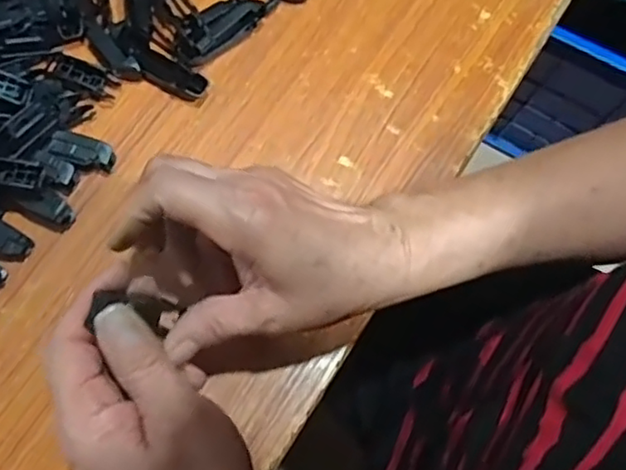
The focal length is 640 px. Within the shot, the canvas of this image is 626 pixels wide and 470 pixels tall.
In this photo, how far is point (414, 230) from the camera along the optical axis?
31.2 cm

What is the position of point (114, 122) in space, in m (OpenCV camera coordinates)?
(-0.128, -0.073, 0.398)

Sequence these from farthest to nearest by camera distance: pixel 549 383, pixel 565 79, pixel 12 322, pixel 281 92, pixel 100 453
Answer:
pixel 565 79 → pixel 281 92 → pixel 12 322 → pixel 549 383 → pixel 100 453

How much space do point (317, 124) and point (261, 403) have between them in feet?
0.573

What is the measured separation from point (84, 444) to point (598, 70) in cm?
74.3

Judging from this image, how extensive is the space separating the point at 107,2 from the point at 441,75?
0.232m

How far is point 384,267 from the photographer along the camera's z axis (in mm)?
305

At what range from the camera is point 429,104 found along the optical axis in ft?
1.377

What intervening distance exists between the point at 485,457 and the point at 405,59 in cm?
24.9

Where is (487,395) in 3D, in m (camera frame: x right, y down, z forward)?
(0.091, 0.084, 0.348)

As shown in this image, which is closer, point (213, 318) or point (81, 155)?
point (213, 318)

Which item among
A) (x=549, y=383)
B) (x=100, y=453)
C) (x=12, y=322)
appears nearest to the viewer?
(x=100, y=453)

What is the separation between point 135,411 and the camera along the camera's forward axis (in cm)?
26.6

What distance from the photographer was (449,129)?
0.416m

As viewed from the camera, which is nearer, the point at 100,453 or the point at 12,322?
the point at 100,453

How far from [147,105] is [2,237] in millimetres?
123

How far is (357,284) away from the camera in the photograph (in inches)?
11.91

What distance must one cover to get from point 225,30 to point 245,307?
0.649 ft

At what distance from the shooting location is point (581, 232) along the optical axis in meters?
0.325

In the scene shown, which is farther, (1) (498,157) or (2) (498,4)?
(1) (498,157)

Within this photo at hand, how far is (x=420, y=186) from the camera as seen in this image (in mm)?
401

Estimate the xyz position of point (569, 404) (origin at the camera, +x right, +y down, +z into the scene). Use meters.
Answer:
(0.100, 0.066, 0.266)

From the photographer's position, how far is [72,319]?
0.280 metres
